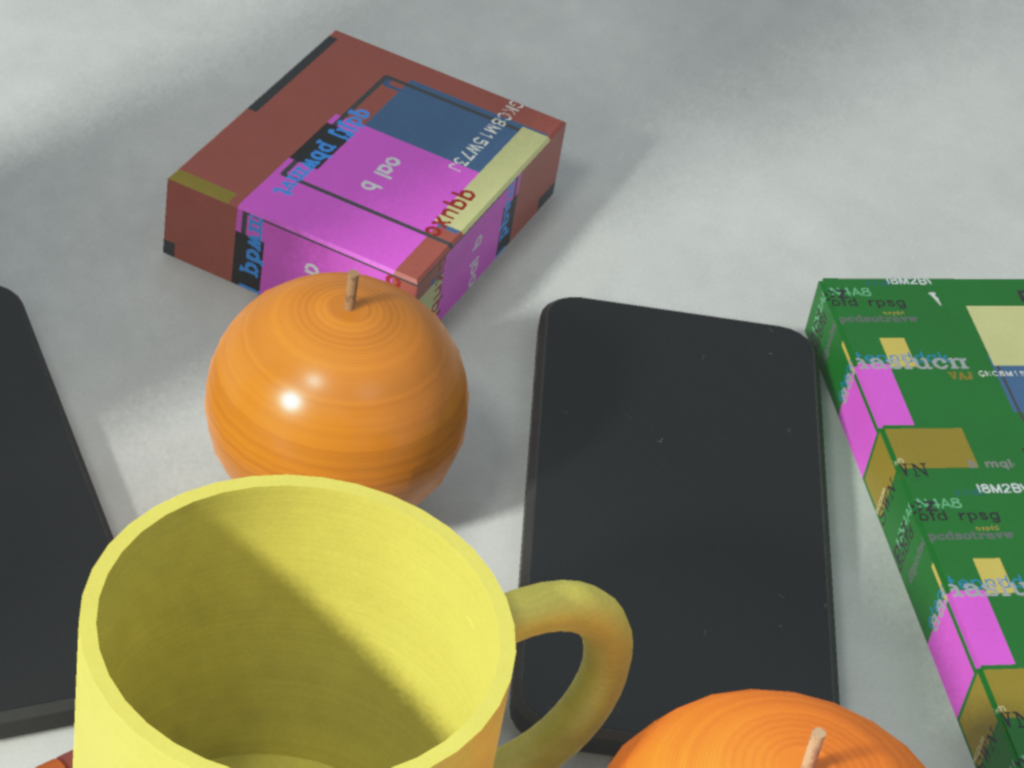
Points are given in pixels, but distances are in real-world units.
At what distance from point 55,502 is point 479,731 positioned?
6.68 inches

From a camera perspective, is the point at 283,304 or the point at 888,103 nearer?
the point at 283,304

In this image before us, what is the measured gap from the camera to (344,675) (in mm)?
517

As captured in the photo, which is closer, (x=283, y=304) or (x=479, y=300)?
(x=283, y=304)

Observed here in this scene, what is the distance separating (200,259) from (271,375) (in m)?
0.107

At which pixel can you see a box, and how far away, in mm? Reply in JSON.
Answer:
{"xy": [364, 178], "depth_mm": 659}

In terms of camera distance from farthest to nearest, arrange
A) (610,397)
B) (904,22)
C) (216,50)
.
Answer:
(904,22)
(216,50)
(610,397)

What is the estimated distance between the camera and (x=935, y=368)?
644 mm

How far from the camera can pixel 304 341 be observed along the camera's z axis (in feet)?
1.843

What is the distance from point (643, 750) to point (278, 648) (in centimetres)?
8.3

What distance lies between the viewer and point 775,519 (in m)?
0.607

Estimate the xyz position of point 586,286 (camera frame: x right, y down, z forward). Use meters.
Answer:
(0.020, -0.026, 0.680)

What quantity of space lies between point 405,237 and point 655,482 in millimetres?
92

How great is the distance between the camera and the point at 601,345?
25.52 inches

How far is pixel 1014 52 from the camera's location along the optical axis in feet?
2.632

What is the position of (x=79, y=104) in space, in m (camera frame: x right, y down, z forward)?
(-0.122, -0.079, 0.710)

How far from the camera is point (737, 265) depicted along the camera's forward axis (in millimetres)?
696

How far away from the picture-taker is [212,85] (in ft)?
2.382

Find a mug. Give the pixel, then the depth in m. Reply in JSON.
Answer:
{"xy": [321, 639], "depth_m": 0.512}
